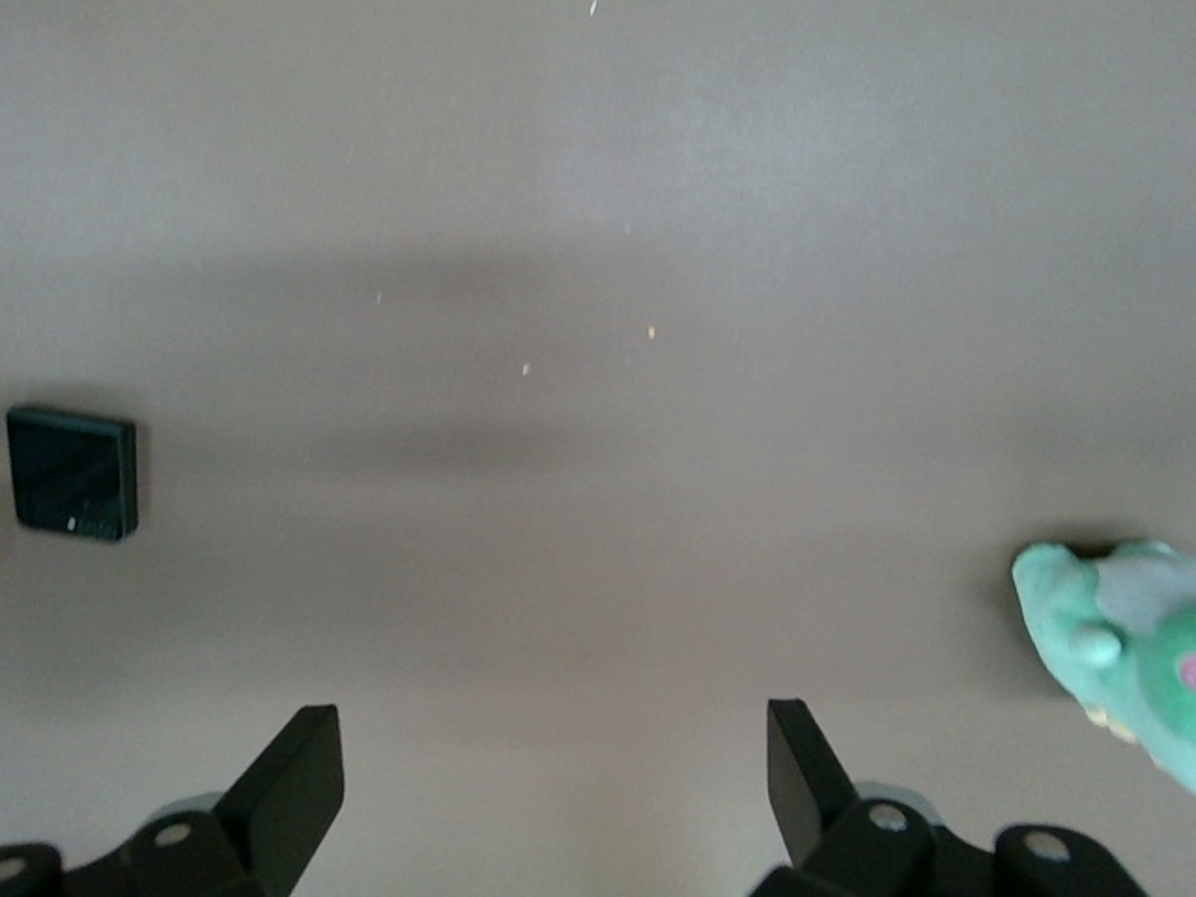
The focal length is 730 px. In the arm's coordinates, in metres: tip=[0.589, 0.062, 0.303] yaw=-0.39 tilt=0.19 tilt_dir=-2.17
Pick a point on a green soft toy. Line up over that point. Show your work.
Green soft toy: at (1122, 647)
Going straight down, the gripper lands at: (599, 401)
Offset right in the picture ≈ 0.293 m
Offset up in the picture ≈ -0.119 m
Picture right, in the arm's axes = (cos(yaw), sin(yaw)) = (cos(-0.39), sin(-0.39)) = (0.925, -0.380)
Picture up, in the arm's axes = (-sin(yaw), cos(yaw)) = (0.380, 0.925)
Move = offset right * picture right + offset up * picture up = 0.293 * (0.925, -0.380) + (-0.119) * (0.380, 0.925) = (0.226, -0.221) m
New position = tip + move = (0.589, 0.062) + (0.226, -0.221) = (0.815, -0.159) m
Length of the move = sqrt(0.226^2 + (-0.221)^2) = 0.316 m
Lined up before moving (within 0.02 m)? 0.316 >= 0.02, so no
